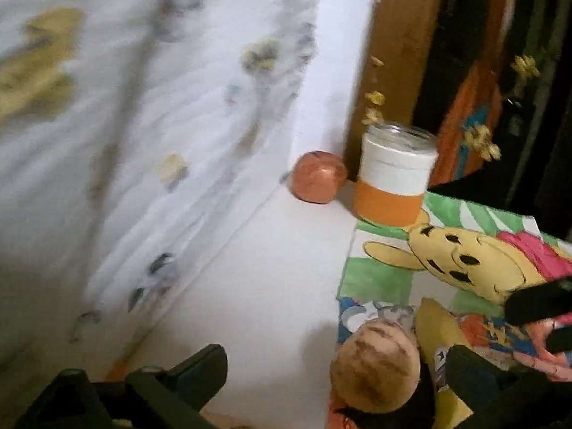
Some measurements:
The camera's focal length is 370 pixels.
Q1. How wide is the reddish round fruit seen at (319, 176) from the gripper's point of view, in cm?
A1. Approx. 6.1 centimetres

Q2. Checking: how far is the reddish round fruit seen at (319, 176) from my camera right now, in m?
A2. Approx. 0.409 metres

